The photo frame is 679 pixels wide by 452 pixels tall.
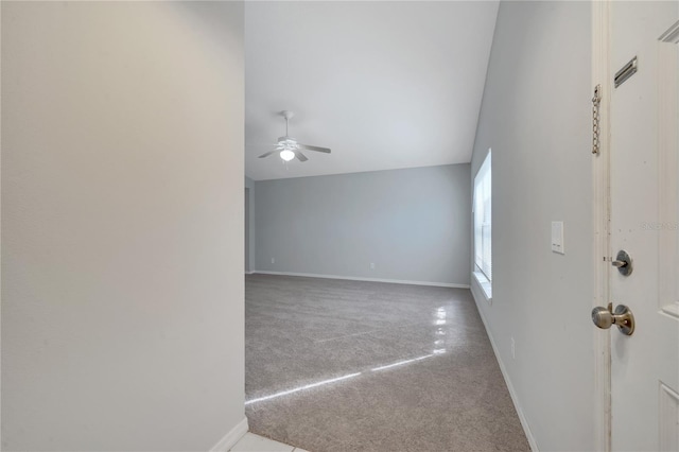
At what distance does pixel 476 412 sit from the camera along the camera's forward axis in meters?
1.57

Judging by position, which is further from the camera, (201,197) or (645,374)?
(201,197)

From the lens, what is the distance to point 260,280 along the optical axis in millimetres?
5918

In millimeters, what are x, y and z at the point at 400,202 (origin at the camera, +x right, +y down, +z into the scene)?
(1294, -506, 5516)

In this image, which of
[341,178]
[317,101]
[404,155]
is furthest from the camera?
[341,178]

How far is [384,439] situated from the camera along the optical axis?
138 cm

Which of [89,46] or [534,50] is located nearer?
[89,46]

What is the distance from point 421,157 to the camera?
498 centimetres

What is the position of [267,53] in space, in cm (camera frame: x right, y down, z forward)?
(-74, -178, 269)

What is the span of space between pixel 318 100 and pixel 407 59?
4.14 ft

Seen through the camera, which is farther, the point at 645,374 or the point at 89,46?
the point at 89,46

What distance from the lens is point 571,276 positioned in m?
0.91

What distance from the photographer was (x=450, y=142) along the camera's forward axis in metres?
4.36

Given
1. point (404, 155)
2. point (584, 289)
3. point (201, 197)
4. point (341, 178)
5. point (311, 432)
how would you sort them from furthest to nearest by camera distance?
point (341, 178) → point (404, 155) → point (311, 432) → point (201, 197) → point (584, 289)

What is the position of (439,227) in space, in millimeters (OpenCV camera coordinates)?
(2010, 32, 5211)

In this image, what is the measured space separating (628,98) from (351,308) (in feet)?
11.7

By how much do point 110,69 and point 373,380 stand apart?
88.0 inches

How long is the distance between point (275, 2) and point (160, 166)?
77.1 inches

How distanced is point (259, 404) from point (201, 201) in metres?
1.36

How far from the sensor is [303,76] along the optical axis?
9.90 ft

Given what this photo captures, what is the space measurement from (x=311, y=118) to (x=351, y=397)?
3.53 meters

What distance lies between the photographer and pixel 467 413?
5.13 feet

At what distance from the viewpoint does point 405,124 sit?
3.93 metres
